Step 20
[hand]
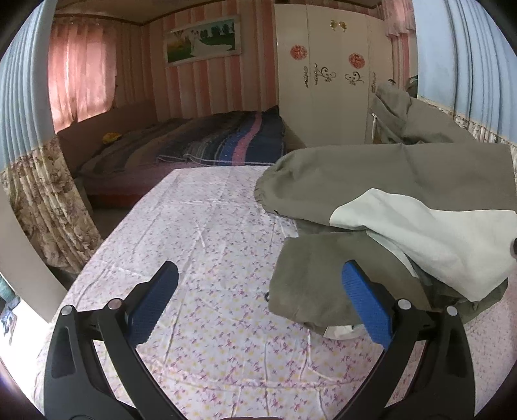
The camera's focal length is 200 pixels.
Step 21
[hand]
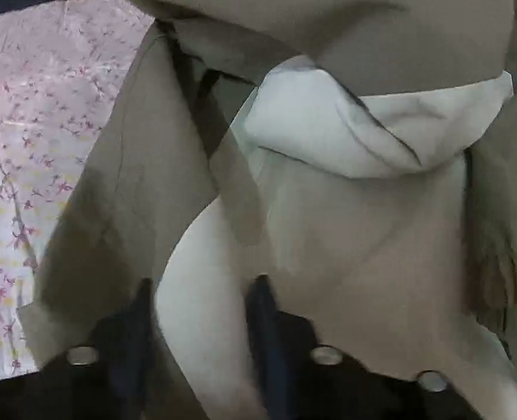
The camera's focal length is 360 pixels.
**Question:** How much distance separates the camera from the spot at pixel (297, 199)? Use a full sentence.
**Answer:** Measured from the camera, the spot at pixel (297, 199) is 0.16 meters away.

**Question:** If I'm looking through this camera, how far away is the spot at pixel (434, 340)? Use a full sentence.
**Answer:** Along the camera's viewing axis, the spot at pixel (434, 340) is 0.13 meters out.

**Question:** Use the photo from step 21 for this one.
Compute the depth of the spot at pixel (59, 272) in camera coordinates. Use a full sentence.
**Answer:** The distance from the camera to the spot at pixel (59, 272) is 0.12 meters.

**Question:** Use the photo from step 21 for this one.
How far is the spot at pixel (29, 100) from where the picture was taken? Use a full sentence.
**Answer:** The distance from the camera to the spot at pixel (29, 100) is 0.19 meters.

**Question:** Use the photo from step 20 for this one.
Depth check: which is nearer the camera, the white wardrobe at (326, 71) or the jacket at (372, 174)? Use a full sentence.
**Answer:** For the white wardrobe at (326, 71) versus the jacket at (372, 174), closer to the camera is the jacket.

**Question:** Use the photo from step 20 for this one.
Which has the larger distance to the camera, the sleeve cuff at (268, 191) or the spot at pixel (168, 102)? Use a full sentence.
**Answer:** Of the sleeve cuff at (268, 191) and the spot at pixel (168, 102), the one farther from the camera is the spot at pixel (168, 102).

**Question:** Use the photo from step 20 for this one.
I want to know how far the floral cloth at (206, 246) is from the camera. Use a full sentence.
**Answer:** The depth of the floral cloth at (206, 246) is 0.29 meters.

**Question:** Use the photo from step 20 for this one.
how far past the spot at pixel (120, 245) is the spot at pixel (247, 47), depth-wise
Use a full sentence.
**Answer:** The difference in camera distance, the spot at pixel (247, 47) minus the spot at pixel (120, 245), is 2.01 meters.

